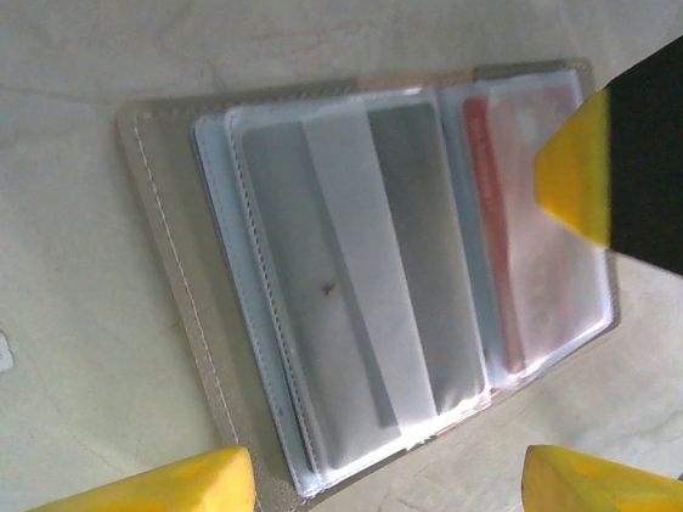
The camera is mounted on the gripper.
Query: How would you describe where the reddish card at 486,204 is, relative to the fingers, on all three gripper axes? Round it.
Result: Right by 3 cm, up by 3 cm, forward by 7 cm.
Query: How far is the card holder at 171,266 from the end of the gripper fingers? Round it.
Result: 6 cm.
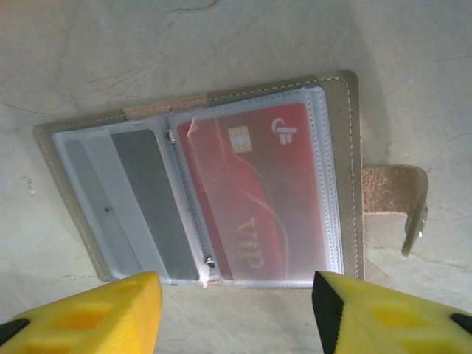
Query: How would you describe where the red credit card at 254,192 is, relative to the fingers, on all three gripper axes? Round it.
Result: Right by 1 cm, up by 1 cm, forward by 5 cm.
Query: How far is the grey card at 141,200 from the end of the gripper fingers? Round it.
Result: 8 cm.
